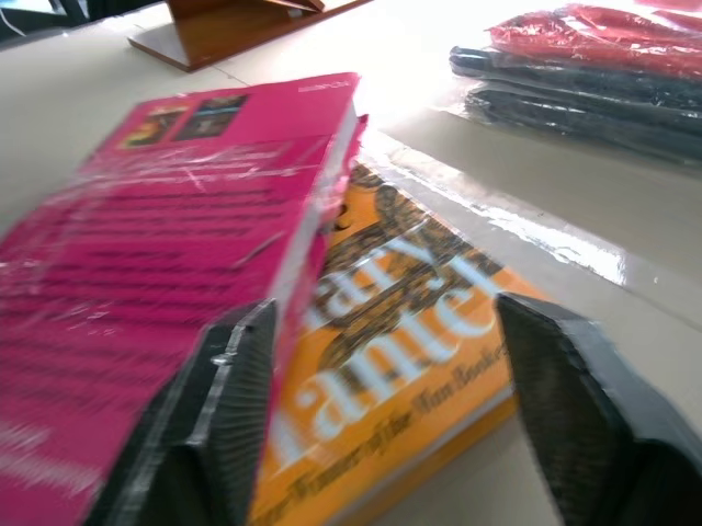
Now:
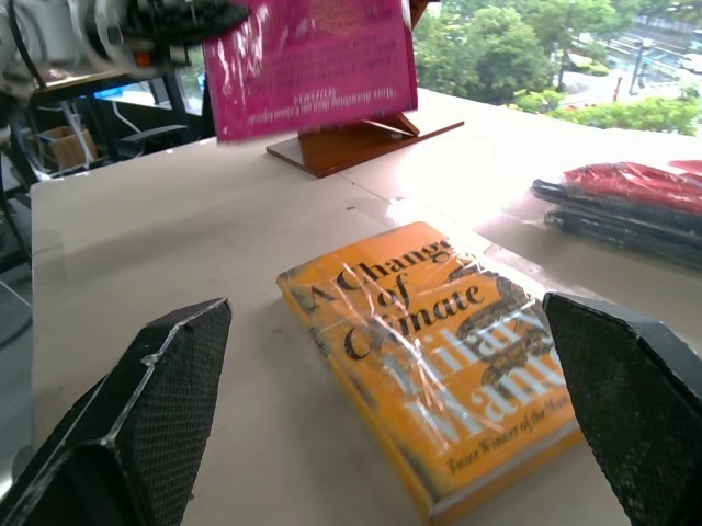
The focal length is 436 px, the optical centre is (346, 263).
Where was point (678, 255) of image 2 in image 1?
[639, 141]
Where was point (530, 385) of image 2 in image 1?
[396, 365]
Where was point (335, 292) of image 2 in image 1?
hidden
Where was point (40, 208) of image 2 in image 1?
out of view
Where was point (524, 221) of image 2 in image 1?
[440, 109]
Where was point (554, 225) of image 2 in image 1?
[477, 110]
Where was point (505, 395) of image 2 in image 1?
[353, 387]
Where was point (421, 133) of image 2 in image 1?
[327, 7]
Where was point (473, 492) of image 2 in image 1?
out of view
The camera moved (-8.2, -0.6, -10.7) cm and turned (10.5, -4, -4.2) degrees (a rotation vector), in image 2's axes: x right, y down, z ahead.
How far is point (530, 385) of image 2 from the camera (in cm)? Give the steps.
In image 1: (396, 365)
Lens distortion: small
Without the rotation = (396, 365) rotated by (-10.5, 4, 4.2) degrees = (420, 461)
Parallax in x = 420 - 530 = -110 px
Pixels from centre = 420 - 346 = 74 px
Depth = (focal length × move right - pixels from centre × move ahead) / parallax = (436 × (-8.2) - 74 × (-10.7)) / (-110) = (-3575.2 - (-791.8)) / (-110) = -2783.4 / (-110) = 25.3 cm
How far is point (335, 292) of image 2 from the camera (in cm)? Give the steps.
In image 1: hidden, so can't triangulate
Depth by eye ≈ 34.1 cm
